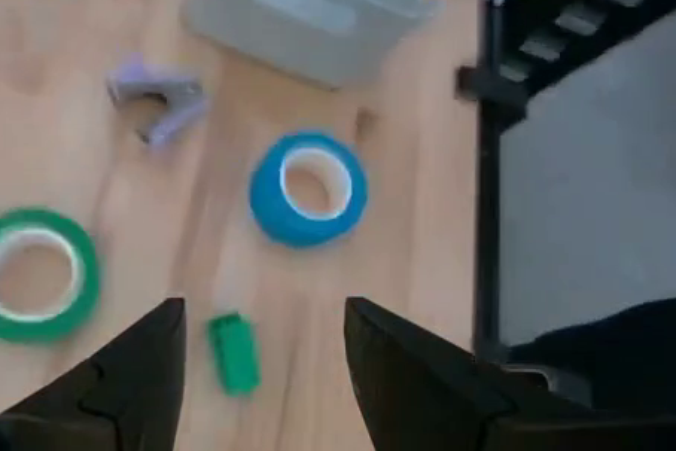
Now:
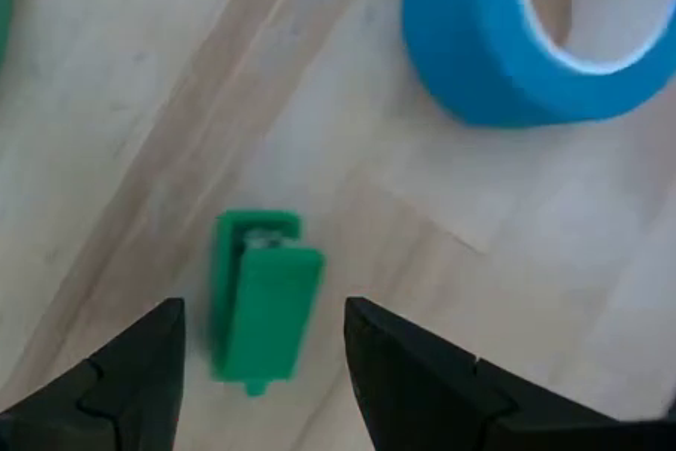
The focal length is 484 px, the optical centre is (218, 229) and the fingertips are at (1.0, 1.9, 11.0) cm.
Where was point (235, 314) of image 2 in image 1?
[224, 359]
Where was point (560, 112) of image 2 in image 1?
[325, 235]
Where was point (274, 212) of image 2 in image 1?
[228, 310]
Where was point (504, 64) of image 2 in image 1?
[292, 225]
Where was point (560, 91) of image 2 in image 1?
[321, 228]
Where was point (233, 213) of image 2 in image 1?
[212, 318]
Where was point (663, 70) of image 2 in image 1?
[360, 207]
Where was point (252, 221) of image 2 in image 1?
[220, 318]
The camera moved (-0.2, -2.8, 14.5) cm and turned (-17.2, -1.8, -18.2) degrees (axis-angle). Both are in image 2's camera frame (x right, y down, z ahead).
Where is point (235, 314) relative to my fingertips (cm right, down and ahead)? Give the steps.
In image 1: (224, 359)
Lens distortion: small
With the camera's turn undone = (224, 359) rotated by (17.2, 1.8, 18.2) degrees = (222, 211)
Shift in y = 211 - 314 = -103 px
Pixels from centre = 211 - 229 = -18 px
Depth = (focal length × move down - pixels from centre × move ahead) / shift = (484 × (-2.8) - (-18) × 14.5) / (-103) = (-1355.2 - (-261)) / (-103) = -1094.2 / (-103) = 10.6 cm
Right of the camera = (x - centre x) × depth / focal length = (235 - 218) × 10.6 / 484 = 0.4 cm
Down from the camera = (y - centre y) × depth / focal length = (314 - 229) × 10.6 / 484 = 1.9 cm
Offset = (right, down, depth) - fingertips = (0.4, 1.9, 10.6) - (1.0, 1.9, 11.0) = (-0.6, 0.0, -0.4) cm
Between the fingers? yes
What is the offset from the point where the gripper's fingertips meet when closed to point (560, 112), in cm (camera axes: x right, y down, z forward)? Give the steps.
In image 1: (325, 235)
Lens distortion: small
With the camera's turn undone = (325, 235) rotated by (17.2, 1.8, 18.2) degrees = (361, 126)
Shift in x = 361 - 560 = -199 px
Pixels from centre = 361 - 218 = 143 px
Depth = (focal length × move right - pixels from centre × move ahead) / shift = (484 × (-0.2) - 143 × 14.5) / (-199) = (-96.8 - 2073.5) / (-199) = -2170.3 / (-199) = 10.9 cm
Right of the camera = (x - centre x) × depth / focal length = (560 - 218) × 10.9 / 484 = 7.7 cm
Down from the camera = (y - centre y) × depth / focal length = (112 - 229) × 10.9 / 484 = -2.6 cm
Offset = (right, down, depth) - fingertips = (7.7, -2.6, 10.9) - (1.0, 1.9, 11.0) = (6.7, -4.5, -0.1) cm
Between the fingers? no
